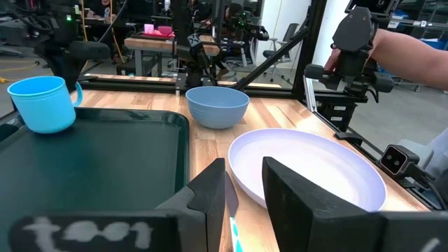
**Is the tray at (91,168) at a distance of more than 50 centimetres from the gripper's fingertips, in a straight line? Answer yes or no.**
No.

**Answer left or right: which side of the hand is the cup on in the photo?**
Left.

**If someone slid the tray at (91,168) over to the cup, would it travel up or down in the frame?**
Up.

